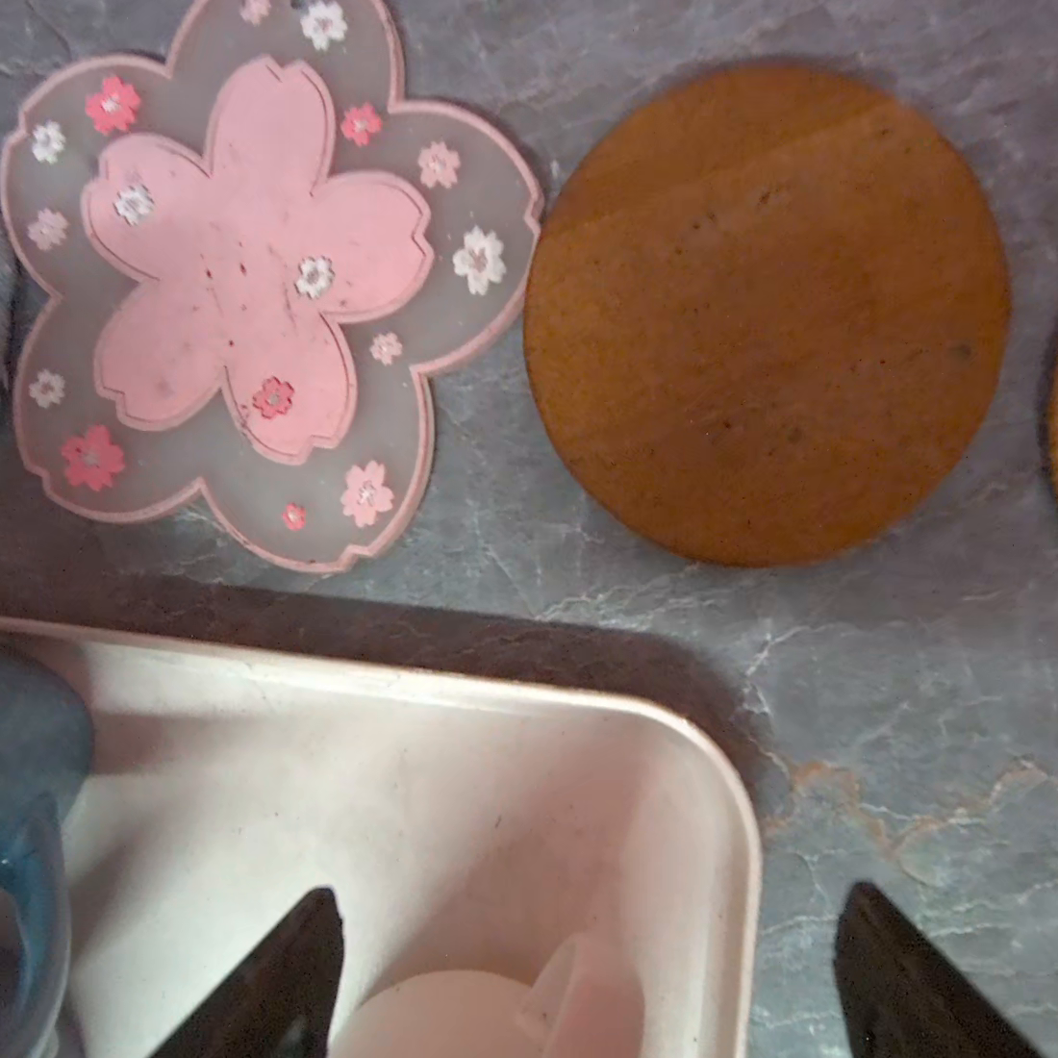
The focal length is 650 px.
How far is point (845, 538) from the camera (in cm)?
14.9
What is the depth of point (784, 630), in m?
0.161
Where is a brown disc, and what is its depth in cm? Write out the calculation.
Position in the image: (768, 314)
Opposite edges: (583, 485), (949, 145)
Apparent span = √((949 - 583)² + (485 - 145)²) = 500 px
True span ≈ 10.9 cm
Depth = focal length × true span / apparent span = 650 × 10.9 / 500 = 14.2 cm
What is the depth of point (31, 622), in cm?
16.9
